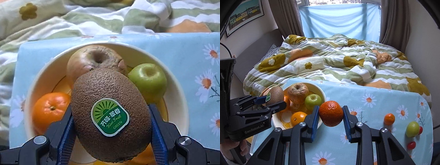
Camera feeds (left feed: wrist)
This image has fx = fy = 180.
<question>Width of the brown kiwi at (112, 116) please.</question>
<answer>45 mm</answer>
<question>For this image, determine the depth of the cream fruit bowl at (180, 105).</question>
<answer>207 mm</answer>
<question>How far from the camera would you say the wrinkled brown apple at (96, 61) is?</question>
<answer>195 mm</answer>
